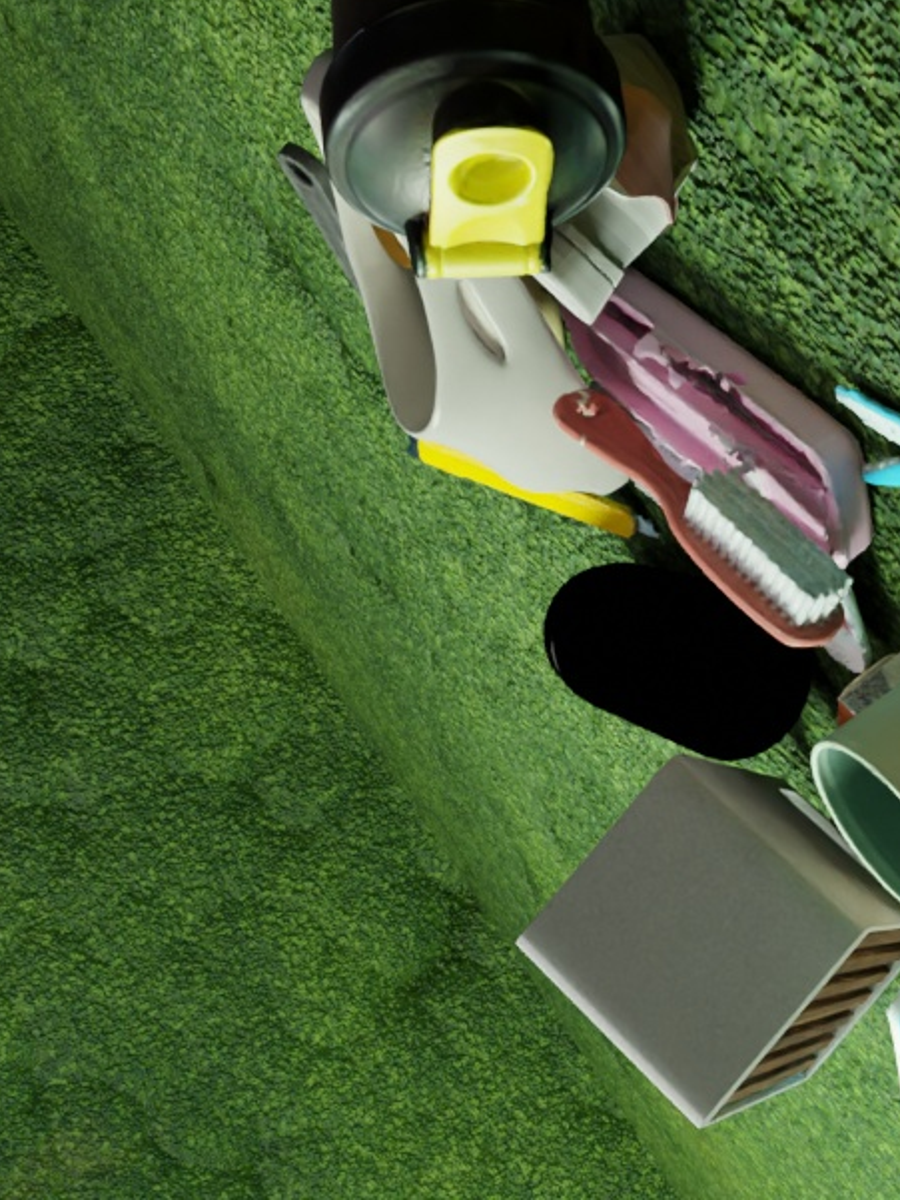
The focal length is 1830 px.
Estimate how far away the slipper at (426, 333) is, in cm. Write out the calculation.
Edges: (283, 153), (625, 484)
True size across the view ≈ 21.6 cm
Size in the image = sqrt((625 - 283)^2 + (484 - 153)^2) = 476 px
Distance = focal length * true size / size in the image = 1830 * 21.6 / 476 = 83.0 cm
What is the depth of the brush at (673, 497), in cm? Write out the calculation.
Edges: (560, 396), (828, 644)
True size across the view ≈ 15.6 cm
Size in the image = sqrt((828 - 560)^2 + (644 - 396)^2) = 365 px
Distance = focal length * true size / size in the image = 1830 * 15.6 / 365 = 78.2 cm
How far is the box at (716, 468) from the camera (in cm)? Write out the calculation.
Edges: (562, 319), (862, 619)
True size across the view ≈ 19.5 cm
Size in the image = sqrt((862 - 562)^2 + (619 - 319)^2) = 424 px
Distance = focal length * true size / size in the image = 1830 * 19.5 / 424 = 84.2 cm
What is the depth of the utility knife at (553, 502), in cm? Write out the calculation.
Edges: (412, 450), (645, 528)
True size across the view ≈ 14.0 cm
Size in the image = sqrt((645 - 412)^2 + (528 - 450)^2) = 246 px
Distance = focal length * true size / size in the image = 1830 * 14.0 / 246 = 104.1 cm
